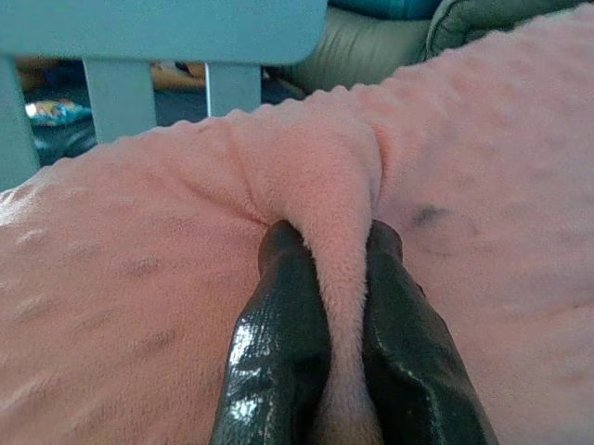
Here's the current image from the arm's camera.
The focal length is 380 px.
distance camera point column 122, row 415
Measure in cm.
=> 7.5 centimeters.
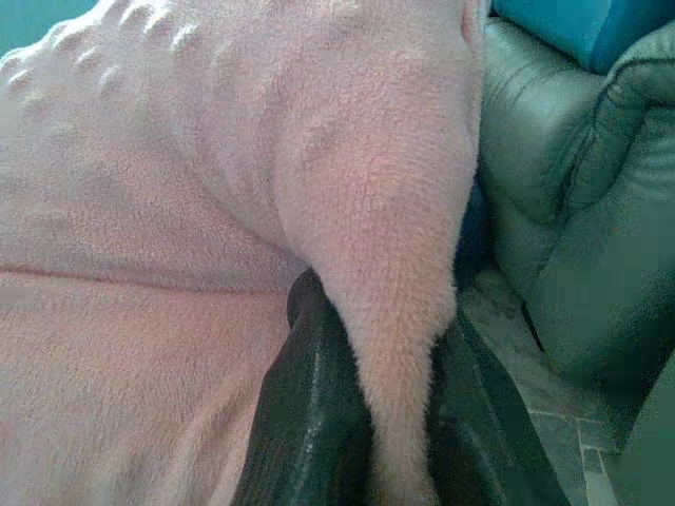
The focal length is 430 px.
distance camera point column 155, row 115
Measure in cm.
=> 10.7 centimeters.
